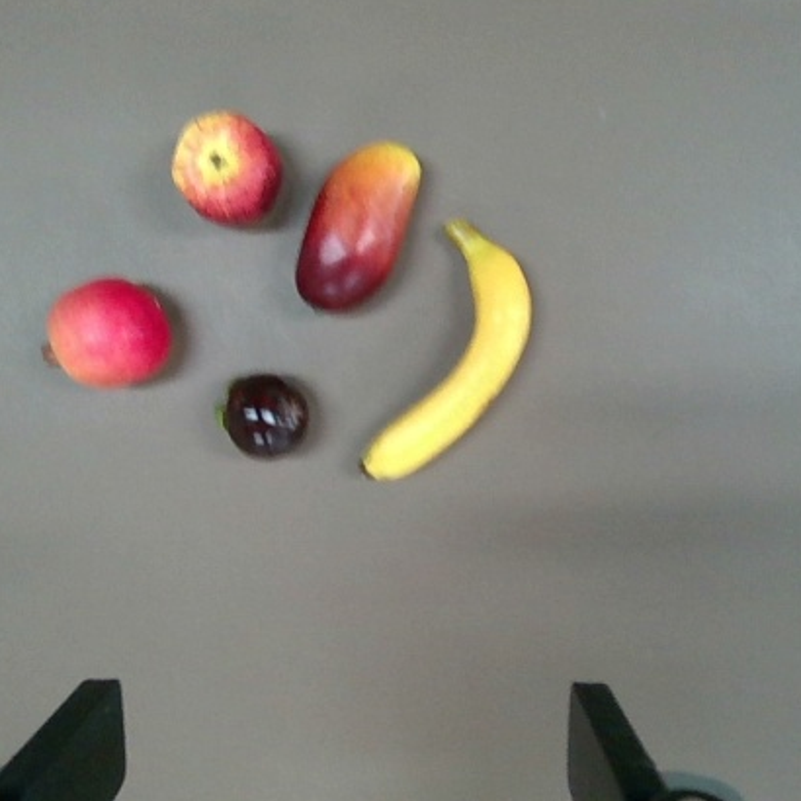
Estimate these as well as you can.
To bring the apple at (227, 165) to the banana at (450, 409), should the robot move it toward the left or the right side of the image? Right
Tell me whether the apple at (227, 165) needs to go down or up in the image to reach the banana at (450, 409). Down
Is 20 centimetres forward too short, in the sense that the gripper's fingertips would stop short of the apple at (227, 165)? Yes
